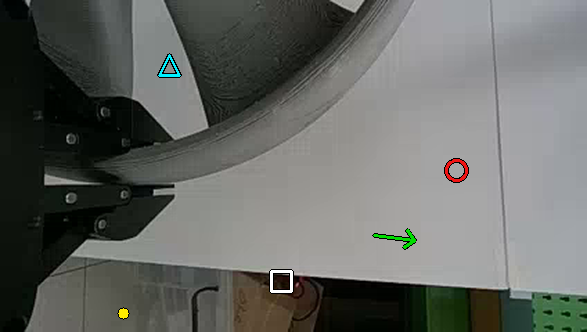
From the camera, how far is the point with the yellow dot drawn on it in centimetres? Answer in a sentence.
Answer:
Measured from the camera, the point with the yellow dot drawn on it is 77.4 centimeters away.
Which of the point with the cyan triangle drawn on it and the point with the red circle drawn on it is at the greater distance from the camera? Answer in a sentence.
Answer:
Between the point with the cyan triangle drawn on it and the point with the red circle drawn on it, the more distant from the lens is the point with the cyan triangle drawn on it.
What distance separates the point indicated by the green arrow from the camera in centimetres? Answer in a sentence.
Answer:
The depth of the point indicated by the green arrow is 34.3 centimeters.
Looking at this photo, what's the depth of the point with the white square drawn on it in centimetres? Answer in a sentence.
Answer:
The depth of the point with the white square drawn on it is 78.2 centimeters.
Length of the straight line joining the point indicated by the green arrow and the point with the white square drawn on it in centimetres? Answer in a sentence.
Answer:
Measured in 3D, the distance from the point indicated by the green arrow to the point with the white square drawn on it is 51.8 centimeters.
